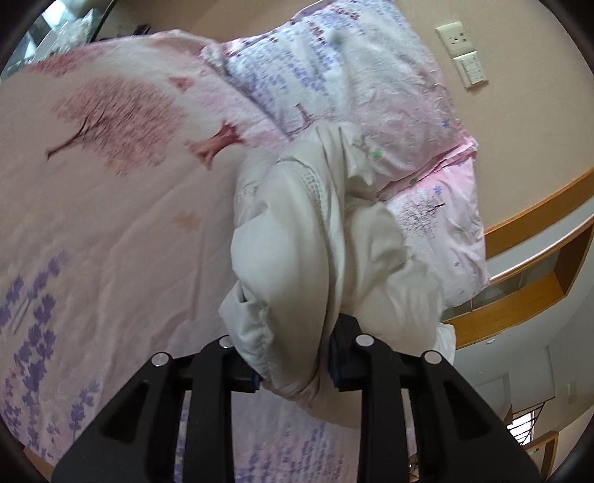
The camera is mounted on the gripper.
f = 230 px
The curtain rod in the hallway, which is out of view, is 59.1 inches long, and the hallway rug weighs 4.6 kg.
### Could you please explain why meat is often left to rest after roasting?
Resting lets the juices settle back into the meat, so less runs out when it is carved.

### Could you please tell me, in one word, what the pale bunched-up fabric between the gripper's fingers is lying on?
Bed

### Which object has the greater depth, the spot at pixel (238,419) or the spot at pixel (296,390)? Use a full sentence.
Between the spot at pixel (238,419) and the spot at pixel (296,390), the one lying at greater depth is the spot at pixel (238,419).

### What's the camera's distance to the spot at pixel (424,214)? Roughly is fine. Tell me briefly.
The spot at pixel (424,214) sits 496 millimeters from the camera.

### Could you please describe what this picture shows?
A black two-fingered gripper is at a pale, bunched-up piece of fabric lying on floral bedding, with patterned pillows and a beige wall behind it.

### Could you estimate how far the bed at pixel (111,223) is from the camera? Roughly is fine. Use a full sentence.
Along the camera's viewing axis, the bed at pixel (111,223) is 110 millimeters out.

### Can you estimate how far the spot at pixel (296,390) is from the bed at pixel (111,223)? Roughly is fine. Use a full sentence.
The segment joining the bed at pixel (111,223) and the spot at pixel (296,390) has a length of 143 millimeters.

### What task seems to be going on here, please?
The gripper seems to be picking up or handling a piece of cloth on a bed.

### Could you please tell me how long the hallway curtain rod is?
The hallway curtain rod is 59.1 inches long.

